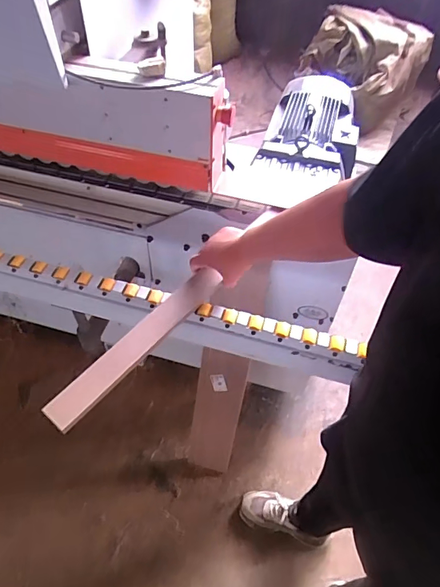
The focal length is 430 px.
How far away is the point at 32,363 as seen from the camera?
1832 millimetres

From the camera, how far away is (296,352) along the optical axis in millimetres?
800

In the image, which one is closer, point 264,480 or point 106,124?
point 106,124

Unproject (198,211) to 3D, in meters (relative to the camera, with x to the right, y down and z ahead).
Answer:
(-0.052, -0.195, 1.024)

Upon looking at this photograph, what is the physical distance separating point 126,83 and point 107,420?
46.95 inches

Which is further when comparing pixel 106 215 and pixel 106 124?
pixel 106 215

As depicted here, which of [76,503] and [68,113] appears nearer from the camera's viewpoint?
[68,113]

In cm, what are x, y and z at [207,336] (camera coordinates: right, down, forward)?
(-2.4, 8.3, 83.7)

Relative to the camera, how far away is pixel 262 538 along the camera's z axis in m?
1.371

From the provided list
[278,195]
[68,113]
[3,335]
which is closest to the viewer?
[68,113]

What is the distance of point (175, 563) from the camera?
1312mm

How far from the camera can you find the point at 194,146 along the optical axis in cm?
93.7

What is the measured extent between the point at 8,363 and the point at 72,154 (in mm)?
1167

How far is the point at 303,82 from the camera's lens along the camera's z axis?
4.555ft

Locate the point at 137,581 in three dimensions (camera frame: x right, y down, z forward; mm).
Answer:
(-244, 850, 1271)

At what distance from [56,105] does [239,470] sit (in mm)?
1240

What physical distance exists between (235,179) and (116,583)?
120.8 cm

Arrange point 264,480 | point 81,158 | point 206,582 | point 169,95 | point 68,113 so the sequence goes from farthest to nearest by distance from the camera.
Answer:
point 264,480 → point 206,582 → point 81,158 → point 68,113 → point 169,95

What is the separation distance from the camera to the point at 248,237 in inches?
27.56

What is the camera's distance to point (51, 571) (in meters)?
1.283

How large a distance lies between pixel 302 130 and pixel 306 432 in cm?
103.4

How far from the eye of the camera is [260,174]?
3.760 feet

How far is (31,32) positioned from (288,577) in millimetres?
1539
